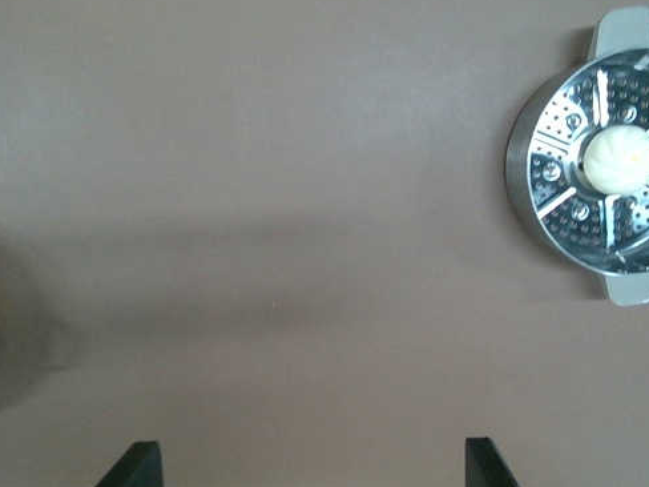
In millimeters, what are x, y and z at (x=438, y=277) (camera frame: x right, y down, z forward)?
(138, 41, 618)

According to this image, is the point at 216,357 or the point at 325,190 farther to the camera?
the point at 216,357

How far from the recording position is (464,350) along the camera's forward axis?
2.075 ft

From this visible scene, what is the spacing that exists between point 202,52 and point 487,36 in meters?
0.318

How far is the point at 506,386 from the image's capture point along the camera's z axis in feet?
2.093

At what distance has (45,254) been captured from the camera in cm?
63.9

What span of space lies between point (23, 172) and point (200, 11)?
0.921 ft

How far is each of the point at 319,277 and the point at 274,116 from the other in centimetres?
19.5

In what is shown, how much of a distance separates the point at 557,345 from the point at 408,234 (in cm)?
23.6

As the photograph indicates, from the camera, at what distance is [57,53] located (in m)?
0.595

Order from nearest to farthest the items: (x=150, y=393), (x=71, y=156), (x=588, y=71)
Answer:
(x=588, y=71)
(x=71, y=156)
(x=150, y=393)

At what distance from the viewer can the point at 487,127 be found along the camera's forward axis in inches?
22.99

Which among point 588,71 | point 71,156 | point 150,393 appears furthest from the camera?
point 150,393

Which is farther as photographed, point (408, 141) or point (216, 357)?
point (216, 357)

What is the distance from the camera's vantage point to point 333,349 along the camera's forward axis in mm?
641

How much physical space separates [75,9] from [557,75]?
1.761 ft

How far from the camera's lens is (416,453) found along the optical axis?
25.97 inches

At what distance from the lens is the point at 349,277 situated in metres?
0.624

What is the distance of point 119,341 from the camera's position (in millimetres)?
654

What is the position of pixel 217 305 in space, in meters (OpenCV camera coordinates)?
(-0.131, 0.076, 0.639)

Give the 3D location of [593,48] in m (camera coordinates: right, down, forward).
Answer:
(0.275, -0.199, 0.514)

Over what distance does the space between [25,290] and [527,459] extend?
67.4cm

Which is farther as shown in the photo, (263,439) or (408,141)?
(263,439)
